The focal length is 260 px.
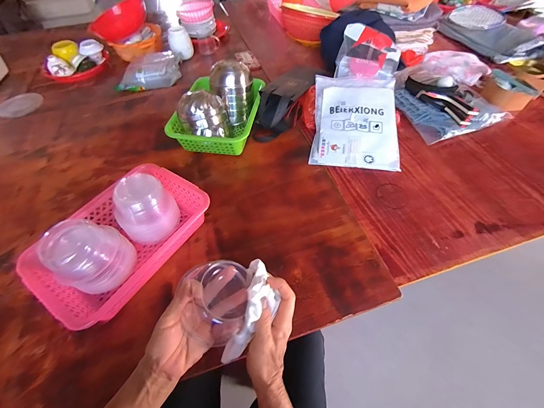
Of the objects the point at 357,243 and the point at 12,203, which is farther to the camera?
the point at 12,203

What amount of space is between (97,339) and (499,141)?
3.462 ft

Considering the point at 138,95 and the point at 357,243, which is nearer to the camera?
the point at 357,243

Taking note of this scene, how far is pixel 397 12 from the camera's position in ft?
3.00

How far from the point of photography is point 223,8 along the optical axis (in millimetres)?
1522

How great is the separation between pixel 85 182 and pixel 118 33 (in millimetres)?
767

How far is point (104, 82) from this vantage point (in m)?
1.01

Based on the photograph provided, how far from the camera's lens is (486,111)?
740 millimetres

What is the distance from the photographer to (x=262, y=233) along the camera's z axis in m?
0.56

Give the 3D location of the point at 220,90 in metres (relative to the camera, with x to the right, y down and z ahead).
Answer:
(-0.144, -0.316, 0.717)

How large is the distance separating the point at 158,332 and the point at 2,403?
323 millimetres

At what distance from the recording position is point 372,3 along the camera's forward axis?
95.1 centimetres

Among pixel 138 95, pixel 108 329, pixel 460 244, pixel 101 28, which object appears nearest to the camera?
pixel 108 329

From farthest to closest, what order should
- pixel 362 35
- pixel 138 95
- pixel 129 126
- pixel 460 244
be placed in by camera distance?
pixel 138 95 > pixel 129 126 > pixel 362 35 > pixel 460 244

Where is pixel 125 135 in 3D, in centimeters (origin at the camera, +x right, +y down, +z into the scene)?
(-44.6, -20.9, 78.1)

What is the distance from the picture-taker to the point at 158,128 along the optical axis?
79.1 cm

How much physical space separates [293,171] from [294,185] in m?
0.05

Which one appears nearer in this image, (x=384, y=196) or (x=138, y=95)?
(x=384, y=196)

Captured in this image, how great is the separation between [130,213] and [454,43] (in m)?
1.42

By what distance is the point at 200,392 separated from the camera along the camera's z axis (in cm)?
51.0

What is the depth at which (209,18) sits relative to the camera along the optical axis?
1149 mm

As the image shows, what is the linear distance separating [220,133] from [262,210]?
0.24m

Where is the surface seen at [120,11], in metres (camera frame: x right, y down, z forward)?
(-0.643, -0.815, 1.086)
